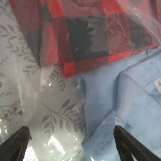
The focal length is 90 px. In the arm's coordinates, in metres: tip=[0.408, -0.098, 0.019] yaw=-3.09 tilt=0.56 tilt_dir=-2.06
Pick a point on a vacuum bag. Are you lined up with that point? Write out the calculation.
Vacuum bag: pixel (62, 143)
Going straight down, the gripper lands at: (70, 124)
Gap right in the picture ≈ -0.009 m
Gap up in the picture ≈ -0.020 m
Picture right, in the arm's axes = (cos(yaw), sin(yaw)) = (cos(-3.09), sin(-3.09)) = (-0.999, -0.052)
Picture up, in the arm's axes = (-sin(yaw), cos(yaw)) = (0.052, -0.999)
Move = gap right × picture right + gap up × picture up = -0.009 × (-0.999, -0.052) + (-0.020) × (0.052, -0.999) = (0.008, 0.020) m
New position = tip + move = (0.408, -0.098) + (0.008, 0.020) = (0.416, -0.078) m
Length of the move = √(0.008² + 0.020²) = 0.022 m
Lined up (within 0.02 m)? 0.022 ≥ 0.02, so no
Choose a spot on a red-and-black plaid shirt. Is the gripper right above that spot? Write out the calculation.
Red-and-black plaid shirt: pixel (90, 41)
Going straight down, the gripper lands at: (70, 124)
Gap right in the picture ≈ 0.022 m
Gap up in the picture ≈ 0.092 m
Picture right, in the arm's axes = (cos(yaw), sin(yaw)) = (cos(-3.09), sin(-3.09)) = (-0.999, -0.052)
Picture up, in the arm's axes = (-sin(yaw), cos(yaw)) = (0.052, -0.999)
Move = gap right × picture right + gap up × picture up = 0.022 × (-0.999, -0.052) + 0.092 × (0.052, -0.999) = (-0.017, -0.093) m
New position = tip + move = (0.408, -0.098) + (-0.017, -0.093) = (0.391, -0.191) m
Length of the move = √((-0.017)² + (-0.093)²) = 0.095 m
Lined up (within 0.02 m)? 0.095 ≥ 0.02, so no
